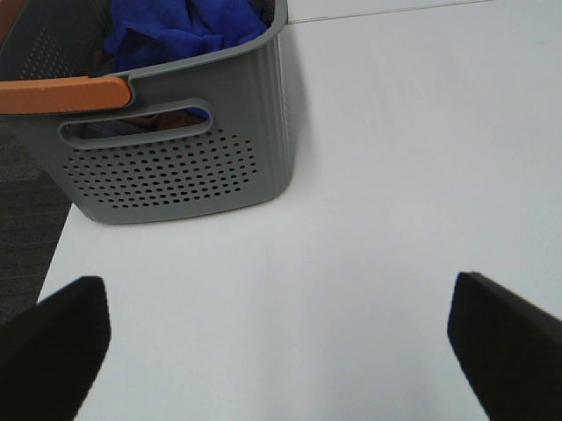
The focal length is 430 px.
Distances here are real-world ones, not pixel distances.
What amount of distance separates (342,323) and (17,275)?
128.2cm

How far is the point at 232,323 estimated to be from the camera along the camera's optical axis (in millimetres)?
384

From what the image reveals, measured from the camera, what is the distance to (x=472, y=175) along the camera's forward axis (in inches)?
18.10

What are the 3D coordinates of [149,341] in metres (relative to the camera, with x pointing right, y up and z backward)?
(-0.114, -0.132, -0.382)

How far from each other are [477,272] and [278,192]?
8.07 inches

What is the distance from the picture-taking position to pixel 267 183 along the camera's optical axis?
440 millimetres

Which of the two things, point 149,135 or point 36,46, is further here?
point 36,46

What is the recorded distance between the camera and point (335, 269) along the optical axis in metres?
0.41

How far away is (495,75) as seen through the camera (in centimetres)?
55.8

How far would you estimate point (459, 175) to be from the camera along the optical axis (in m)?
0.46

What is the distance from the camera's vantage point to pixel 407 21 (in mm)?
663

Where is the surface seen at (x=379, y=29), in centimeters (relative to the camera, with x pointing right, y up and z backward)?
(15.1, 24.4, -65.7)

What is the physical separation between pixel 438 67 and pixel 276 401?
46.1 centimetres

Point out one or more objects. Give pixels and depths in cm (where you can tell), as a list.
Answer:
- blue towel (176, 30)
- orange handle (66, 92): 30.6 cm

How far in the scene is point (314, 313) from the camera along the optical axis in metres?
0.38

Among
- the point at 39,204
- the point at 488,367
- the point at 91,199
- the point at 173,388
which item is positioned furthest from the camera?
the point at 39,204

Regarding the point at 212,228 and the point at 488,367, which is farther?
the point at 212,228

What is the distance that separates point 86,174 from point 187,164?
91 millimetres
